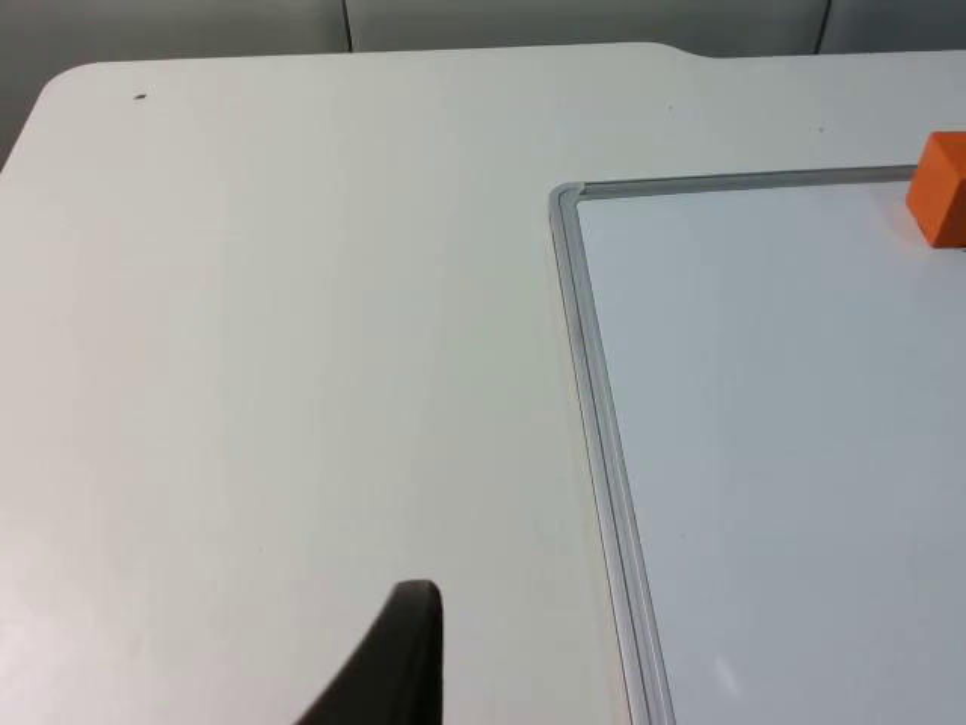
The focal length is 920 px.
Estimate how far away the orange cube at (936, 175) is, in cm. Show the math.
Physical span ≈ 6.7 cm
Edge pixels: (936, 132), (936, 246)
Span in pixels = 246 − 132 = 114 px
Distance from the camera = focal length × physical span ÷ span in pixels = 920 × 6.7 ÷ 114 = 54.1 cm
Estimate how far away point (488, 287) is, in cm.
55.0
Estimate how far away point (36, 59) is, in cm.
78.3
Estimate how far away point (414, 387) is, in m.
0.496
